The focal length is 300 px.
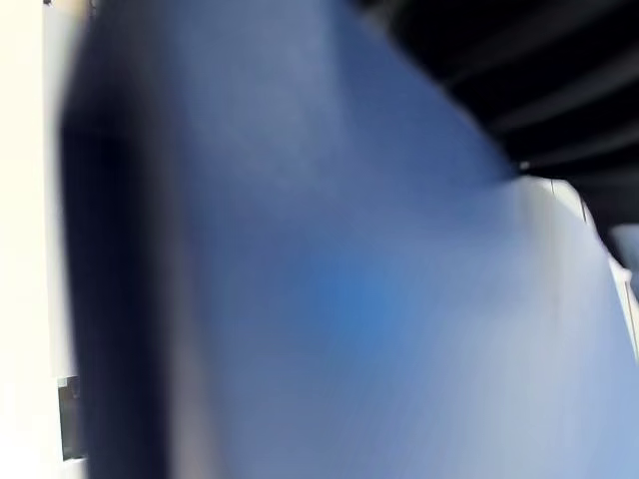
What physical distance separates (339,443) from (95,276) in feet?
0.125

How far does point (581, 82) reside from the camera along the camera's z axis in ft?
0.206

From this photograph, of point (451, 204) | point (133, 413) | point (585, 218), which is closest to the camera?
point (133, 413)

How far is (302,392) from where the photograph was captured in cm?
4.1

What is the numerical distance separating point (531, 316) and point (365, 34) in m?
0.074

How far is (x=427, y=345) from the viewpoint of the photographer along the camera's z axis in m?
0.055

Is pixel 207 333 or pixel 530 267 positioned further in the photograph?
pixel 530 267

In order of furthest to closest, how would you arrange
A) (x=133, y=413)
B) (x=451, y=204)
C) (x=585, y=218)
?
(x=585, y=218), (x=451, y=204), (x=133, y=413)

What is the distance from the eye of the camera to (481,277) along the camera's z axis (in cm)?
6.6

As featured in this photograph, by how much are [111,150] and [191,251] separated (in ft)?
0.047

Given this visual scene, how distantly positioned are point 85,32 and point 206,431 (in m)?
0.049

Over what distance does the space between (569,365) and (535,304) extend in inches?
0.98

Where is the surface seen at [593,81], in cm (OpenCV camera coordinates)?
(5.5, -3.4, 6.2)

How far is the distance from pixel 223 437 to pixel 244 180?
32mm

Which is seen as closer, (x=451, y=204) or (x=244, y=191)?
(x=244, y=191)

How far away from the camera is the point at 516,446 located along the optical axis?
0.219 ft

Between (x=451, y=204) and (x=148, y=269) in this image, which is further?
(x=451, y=204)

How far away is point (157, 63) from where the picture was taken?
37 millimetres

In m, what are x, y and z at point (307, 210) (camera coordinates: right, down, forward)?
(-0.003, -0.006, 0.045)

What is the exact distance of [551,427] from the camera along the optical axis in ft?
0.251

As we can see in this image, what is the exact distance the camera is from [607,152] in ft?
0.239

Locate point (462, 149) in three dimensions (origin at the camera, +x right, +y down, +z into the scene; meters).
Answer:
(0.030, -0.022, 0.067)

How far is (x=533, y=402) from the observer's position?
0.073m
